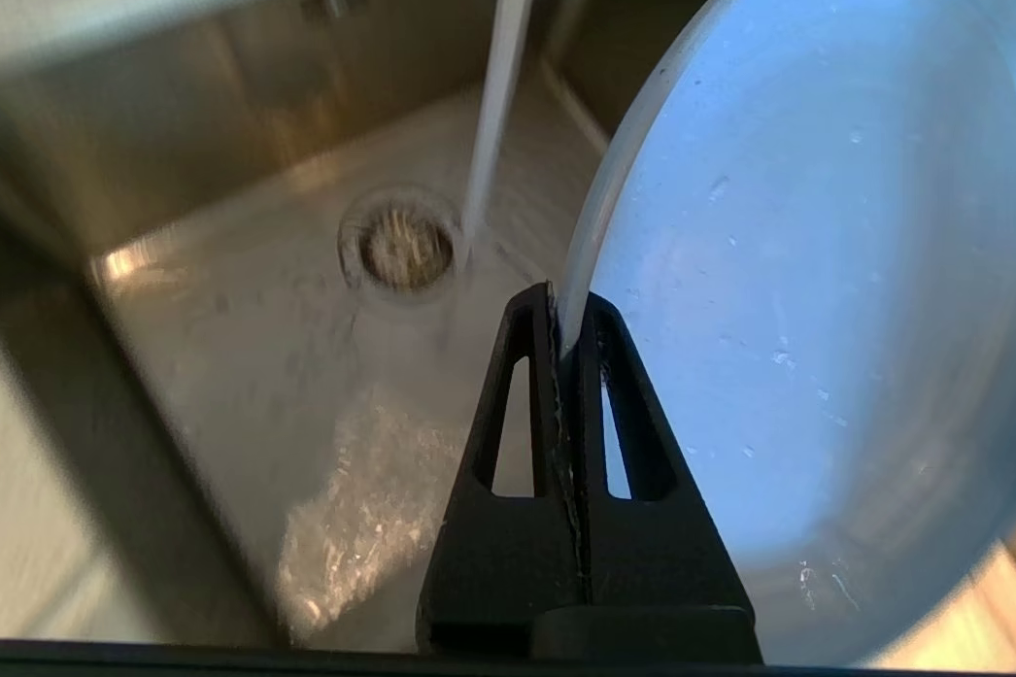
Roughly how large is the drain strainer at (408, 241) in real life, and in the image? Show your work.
True span ≈ 10.5 cm
Endpoints: (339, 241), (456, 241)
Apparent span = 456 - 339 = 117 px
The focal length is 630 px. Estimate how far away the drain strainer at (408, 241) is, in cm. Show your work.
Depth = focal length × true span / apparent span = 630 × 10.5 / 117 = 56.5 cm
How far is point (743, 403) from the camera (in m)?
0.180
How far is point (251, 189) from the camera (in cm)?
53.0
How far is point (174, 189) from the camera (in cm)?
47.5
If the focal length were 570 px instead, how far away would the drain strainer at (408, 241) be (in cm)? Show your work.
Depth = focal length × true span / apparent span = 570 × 10.5 / 117 = 51.2 cm
